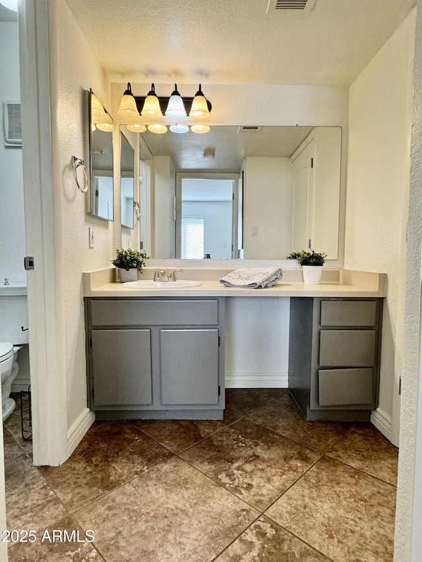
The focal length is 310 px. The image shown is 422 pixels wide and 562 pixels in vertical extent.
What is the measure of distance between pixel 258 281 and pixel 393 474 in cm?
115

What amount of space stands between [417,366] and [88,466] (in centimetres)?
151

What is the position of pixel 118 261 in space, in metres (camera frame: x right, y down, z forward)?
(-0.64, -0.14, 2.10)

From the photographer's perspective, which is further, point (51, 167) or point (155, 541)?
point (51, 167)

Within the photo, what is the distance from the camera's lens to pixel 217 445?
164 cm

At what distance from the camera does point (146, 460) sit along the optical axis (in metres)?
1.51

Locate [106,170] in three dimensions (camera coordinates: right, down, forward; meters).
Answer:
(-0.69, -0.73, 2.03)

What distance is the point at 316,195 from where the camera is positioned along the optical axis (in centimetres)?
226

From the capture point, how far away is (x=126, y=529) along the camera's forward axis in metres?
1.13

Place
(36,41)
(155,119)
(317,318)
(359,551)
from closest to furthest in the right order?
(359,551) < (36,41) < (317,318) < (155,119)

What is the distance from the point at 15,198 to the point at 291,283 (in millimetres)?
2077

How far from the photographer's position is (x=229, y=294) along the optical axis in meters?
1.76

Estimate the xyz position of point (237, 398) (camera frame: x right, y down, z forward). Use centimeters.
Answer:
(19, 86, 221)

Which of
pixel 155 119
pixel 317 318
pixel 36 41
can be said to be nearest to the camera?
pixel 36 41

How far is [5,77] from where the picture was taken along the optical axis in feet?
7.12

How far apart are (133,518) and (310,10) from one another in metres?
2.40

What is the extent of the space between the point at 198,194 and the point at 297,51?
1.05 meters

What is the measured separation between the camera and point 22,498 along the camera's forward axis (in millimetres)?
1278

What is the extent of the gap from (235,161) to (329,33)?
2.93 feet

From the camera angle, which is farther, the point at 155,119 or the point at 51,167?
the point at 155,119

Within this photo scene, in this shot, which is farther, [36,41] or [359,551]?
[36,41]

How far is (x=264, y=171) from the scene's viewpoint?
228cm

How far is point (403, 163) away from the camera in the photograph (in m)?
1.60
